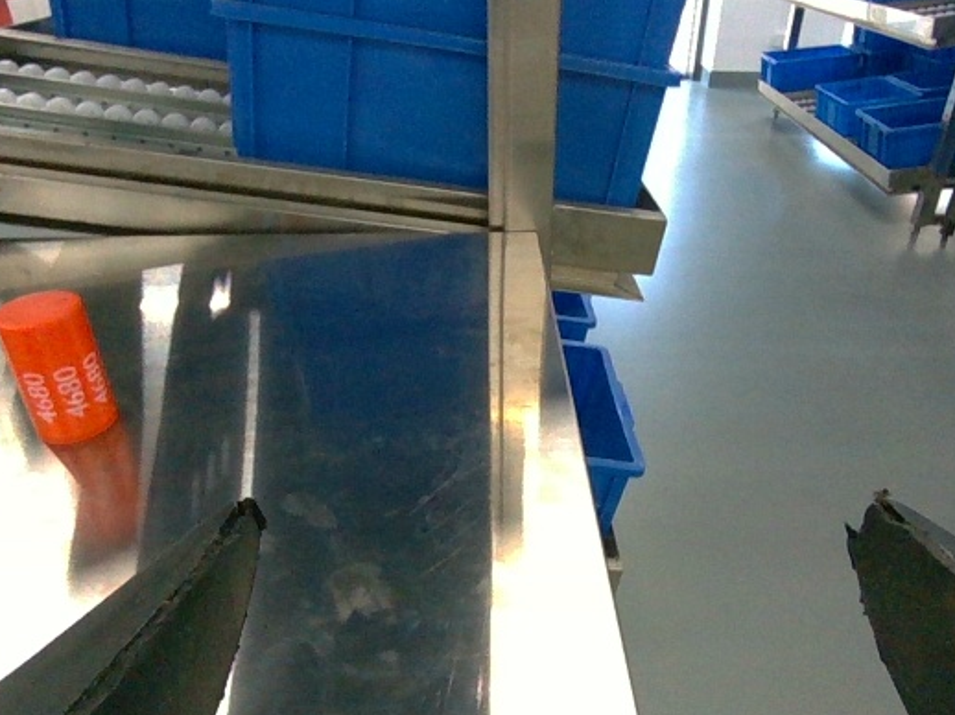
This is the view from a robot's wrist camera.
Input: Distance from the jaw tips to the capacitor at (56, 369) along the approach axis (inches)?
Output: 11.1 in.
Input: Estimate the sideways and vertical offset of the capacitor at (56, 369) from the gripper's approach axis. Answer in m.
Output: Left: 0.261 m, down: 0.150 m.
